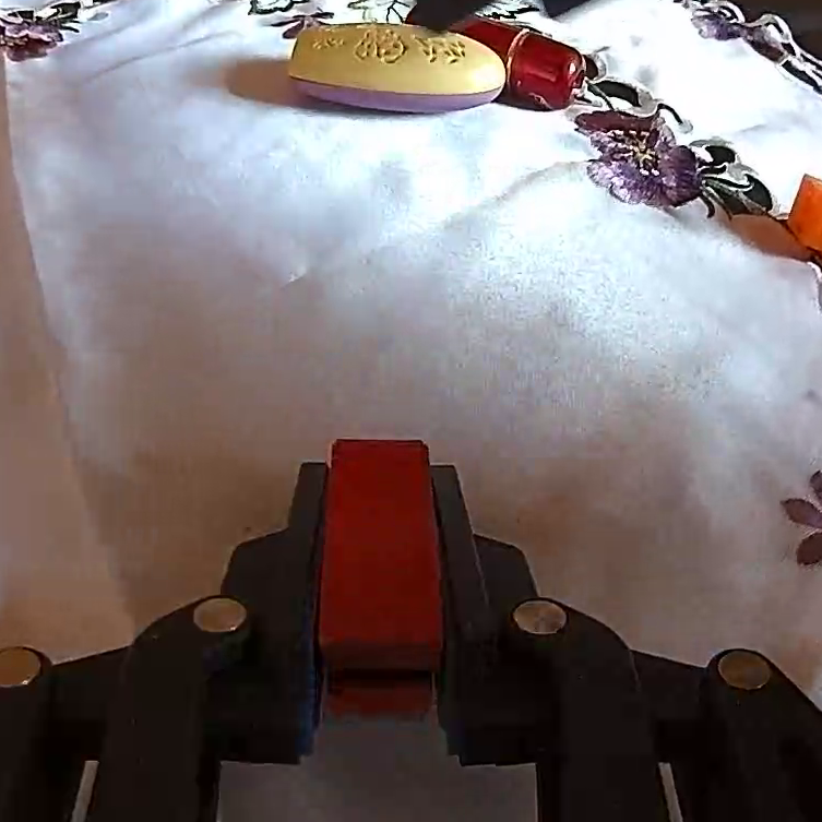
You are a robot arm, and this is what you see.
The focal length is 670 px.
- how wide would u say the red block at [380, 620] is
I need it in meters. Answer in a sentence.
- A gripper closing on the red block at [380, 620] needs an opening of about 0.016 meters.
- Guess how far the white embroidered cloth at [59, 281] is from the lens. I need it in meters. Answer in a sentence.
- The camera sees the white embroidered cloth at [59, 281] at a depth of 0.158 meters.
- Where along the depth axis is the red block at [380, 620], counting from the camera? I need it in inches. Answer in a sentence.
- The red block at [380, 620] has a depth from the camera of 3.0 inches.
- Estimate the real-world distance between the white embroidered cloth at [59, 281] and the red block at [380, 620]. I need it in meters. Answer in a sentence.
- The 3D distance between the white embroidered cloth at [59, 281] and the red block at [380, 620] comes to 0.124 meters.
